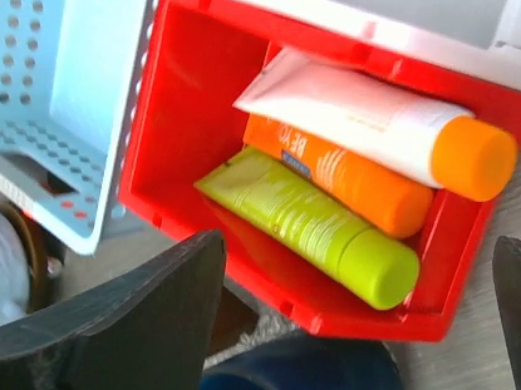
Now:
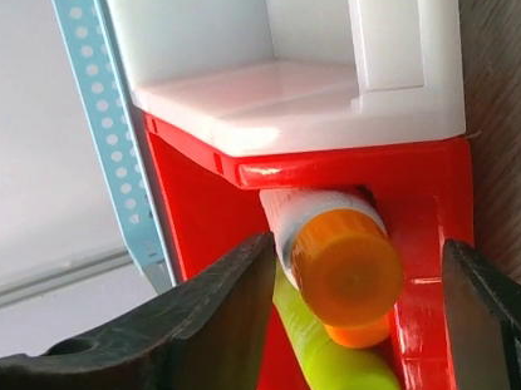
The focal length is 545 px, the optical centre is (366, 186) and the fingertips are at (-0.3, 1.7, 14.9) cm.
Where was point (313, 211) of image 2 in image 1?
[449, 113]
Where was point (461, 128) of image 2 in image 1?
out of view
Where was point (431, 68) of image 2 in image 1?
out of view
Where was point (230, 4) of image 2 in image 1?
out of view
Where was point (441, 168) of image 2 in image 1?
out of view
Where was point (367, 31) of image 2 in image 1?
out of view
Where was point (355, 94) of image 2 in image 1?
[492, 41]
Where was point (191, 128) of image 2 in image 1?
[313, 16]
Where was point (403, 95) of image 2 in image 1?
out of view
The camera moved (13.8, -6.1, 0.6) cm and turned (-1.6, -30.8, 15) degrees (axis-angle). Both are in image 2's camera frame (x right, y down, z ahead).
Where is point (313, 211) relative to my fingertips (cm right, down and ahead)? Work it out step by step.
In image 1: (449, 113)
Lens distortion: small
Without the rotation = (449, 113) rotated by (1.6, 30.8, -15) degrees = (777, 6)
Parallax in x = 777 - 313 = 464 px
Pixels from centre = 777 - 366 = 411 px
Depth = (focal length * move right - pixels from centre * move ahead) / parallax = (545 * 13.8 - 411 * 0.6) / 464 = (7521 - 246.6) / 464 = 7274.4 / 464 = 15.7 cm
Right of the camera = (x - centre x) * depth / focal length = (313 - 366) * 15.7 / 545 = -1.5 cm
Down from the camera = (y - centre y) * depth / focal length = (211 - 186) * 15.7 / 545 = 0.7 cm
From the fingertips = (right, down, depth) - fingertips = (-1.5, 0.7, 15.7) - (-0.3, 1.7, 14.9) = (-1.2, -1.0, 0.8) cm
Between the fingers? maybe
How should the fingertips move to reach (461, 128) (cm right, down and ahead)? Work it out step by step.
In image 1: out of view, so can't triangulate
Depth by eye: about 15.4 cm
Right of the camera = (x - centre x) * depth / focal length = (461 - 366) * 15.4 / 545 = 2.7 cm
Down from the camera = (y - centre y) * depth / focal length = (128 - 186) * 15.4 / 545 = -1.6 cm
From the fingertips = (right, down, depth) - fingertips = (2.7, -1.6, 15.4) - (-0.3, 1.7, 14.9) = (3.0, -3.3, 0.5) cm
Between the fingers? no
